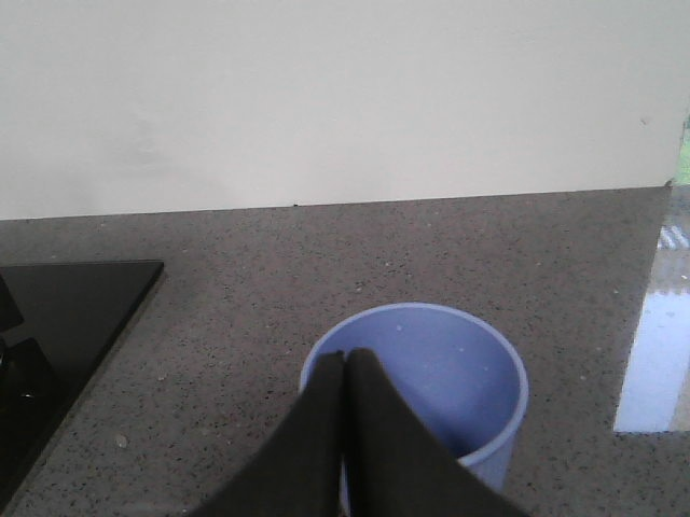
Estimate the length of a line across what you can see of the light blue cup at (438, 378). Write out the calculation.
Physical size: about 8.2 cm
Edge pixels: (336, 326), (521, 421)
Size in the image = sqrt((521 - 336)^2 + (421 - 326)^2) = 208 px
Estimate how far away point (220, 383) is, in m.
0.35
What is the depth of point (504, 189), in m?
0.52
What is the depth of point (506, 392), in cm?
20.1
